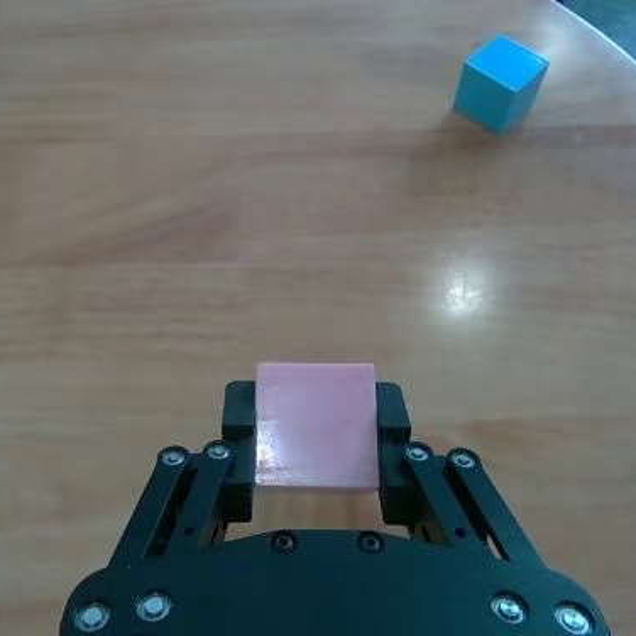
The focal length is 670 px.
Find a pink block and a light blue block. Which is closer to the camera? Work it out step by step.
Pink block: pixel (315, 406), depth ≈ 16.5 cm
Light blue block: pixel (503, 73), depth ≈ 31.7 cm
Compare the depths: 16.5 < 31.7
Closer: pink block
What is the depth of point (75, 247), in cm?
30.1
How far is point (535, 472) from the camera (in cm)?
23.9
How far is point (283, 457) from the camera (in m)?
0.157
